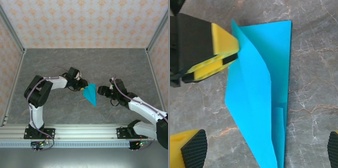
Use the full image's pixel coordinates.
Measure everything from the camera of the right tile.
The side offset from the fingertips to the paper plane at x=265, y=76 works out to 0.2 cm to the left.
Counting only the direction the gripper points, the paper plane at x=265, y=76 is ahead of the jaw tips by 10.1 cm.
